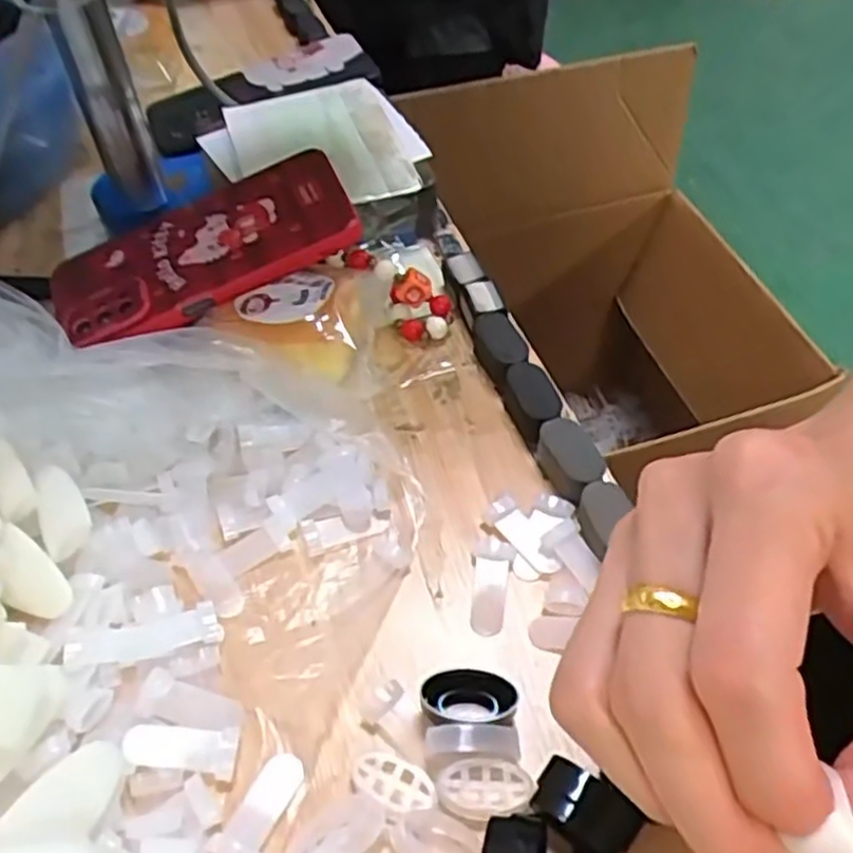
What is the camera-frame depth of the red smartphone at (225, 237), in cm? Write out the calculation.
Edges: (60, 324), (345, 191)
True size parallel to the image plane ≈ 16.4 cm
Size in the image = √((345 − 60)² + (324 − 191)²) = 315 px
Focal length ≈ 780 px
Depth = focal length × true size ÷ size in the image = 780 × 16.4 ÷ 315 = 40.6 cm
